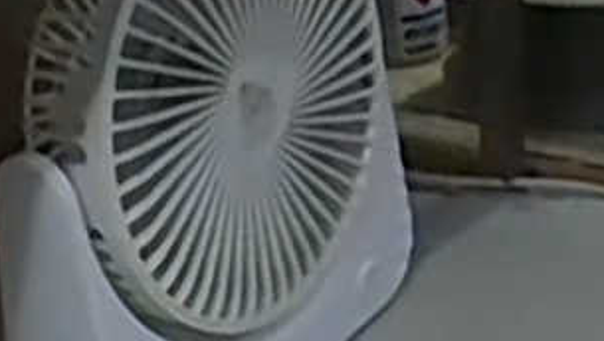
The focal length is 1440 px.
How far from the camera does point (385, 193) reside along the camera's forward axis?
62.7 cm

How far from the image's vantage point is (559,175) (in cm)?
75.5

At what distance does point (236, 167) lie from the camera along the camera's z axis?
0.527 metres

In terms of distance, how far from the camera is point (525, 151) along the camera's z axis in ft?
2.564

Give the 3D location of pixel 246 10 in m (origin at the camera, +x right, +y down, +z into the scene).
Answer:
(-0.020, -0.058, 0.524)

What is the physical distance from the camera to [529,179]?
749 millimetres

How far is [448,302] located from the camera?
0.623 metres

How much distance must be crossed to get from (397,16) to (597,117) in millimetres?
174

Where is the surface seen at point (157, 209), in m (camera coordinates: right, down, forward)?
(-0.049, 0.013, 0.490)

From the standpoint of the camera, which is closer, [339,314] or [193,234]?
[193,234]

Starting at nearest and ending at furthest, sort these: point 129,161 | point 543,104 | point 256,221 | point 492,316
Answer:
point 129,161 < point 256,221 < point 492,316 < point 543,104

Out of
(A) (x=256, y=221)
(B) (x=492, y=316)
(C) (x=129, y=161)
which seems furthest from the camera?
(B) (x=492, y=316)

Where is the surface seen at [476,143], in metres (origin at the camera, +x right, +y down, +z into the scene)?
(0.095, -0.015, 0.778)

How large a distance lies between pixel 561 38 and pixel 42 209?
411 millimetres

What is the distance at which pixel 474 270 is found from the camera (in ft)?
2.122

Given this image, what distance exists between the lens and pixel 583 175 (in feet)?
2.487

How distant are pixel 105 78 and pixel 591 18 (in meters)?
0.399

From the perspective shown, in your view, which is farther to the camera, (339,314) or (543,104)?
(543,104)

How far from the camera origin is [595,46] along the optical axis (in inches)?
31.54

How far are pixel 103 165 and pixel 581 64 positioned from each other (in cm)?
41.3

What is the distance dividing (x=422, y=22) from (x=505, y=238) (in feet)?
0.932

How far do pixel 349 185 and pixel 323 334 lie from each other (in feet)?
0.202

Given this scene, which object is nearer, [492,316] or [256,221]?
[256,221]
